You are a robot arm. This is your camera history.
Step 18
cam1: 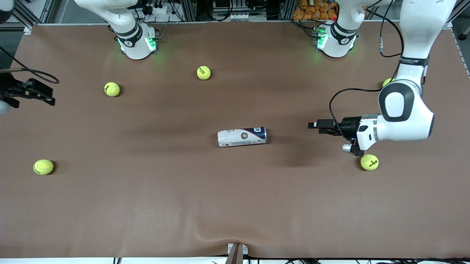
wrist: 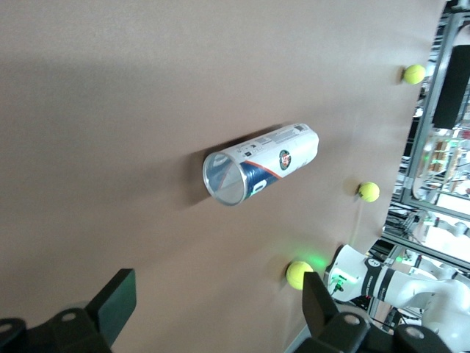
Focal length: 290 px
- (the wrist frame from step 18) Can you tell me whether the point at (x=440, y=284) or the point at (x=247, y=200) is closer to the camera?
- The point at (x=247, y=200)
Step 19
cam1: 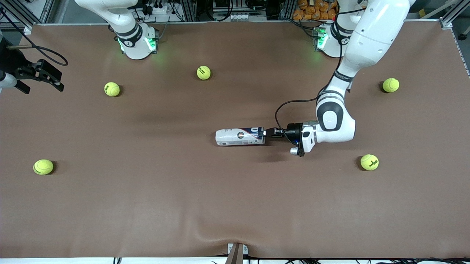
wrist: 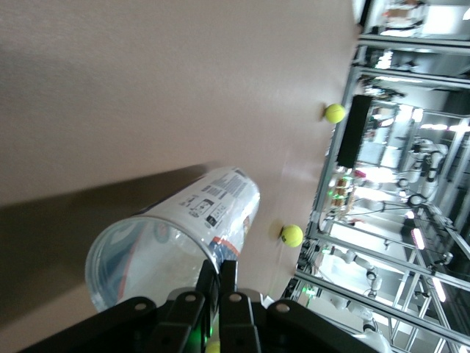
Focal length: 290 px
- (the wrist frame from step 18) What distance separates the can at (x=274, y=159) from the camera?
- Approximately 40 centimetres
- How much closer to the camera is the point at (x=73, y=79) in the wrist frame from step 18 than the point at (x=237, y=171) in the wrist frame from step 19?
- 7 centimetres
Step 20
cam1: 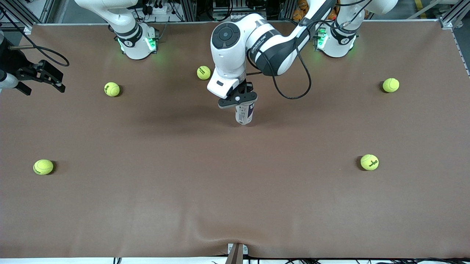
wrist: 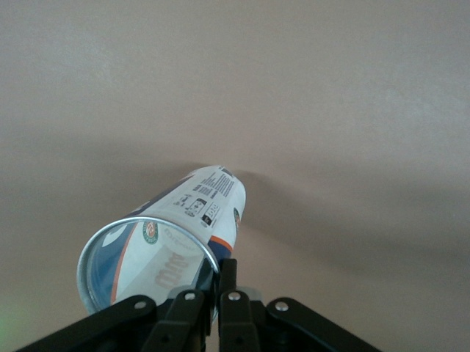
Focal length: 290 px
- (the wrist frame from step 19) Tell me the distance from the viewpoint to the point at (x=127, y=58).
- Approximately 19 centimetres
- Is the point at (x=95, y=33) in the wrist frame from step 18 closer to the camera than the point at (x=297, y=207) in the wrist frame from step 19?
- Yep
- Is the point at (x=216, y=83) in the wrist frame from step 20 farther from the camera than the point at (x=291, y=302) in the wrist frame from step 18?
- Nope
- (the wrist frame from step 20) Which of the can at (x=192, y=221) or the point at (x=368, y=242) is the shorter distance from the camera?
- The can at (x=192, y=221)
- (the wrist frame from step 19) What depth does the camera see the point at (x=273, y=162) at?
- Approximately 59 centimetres
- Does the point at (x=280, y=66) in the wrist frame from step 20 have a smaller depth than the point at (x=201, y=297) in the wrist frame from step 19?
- Nope
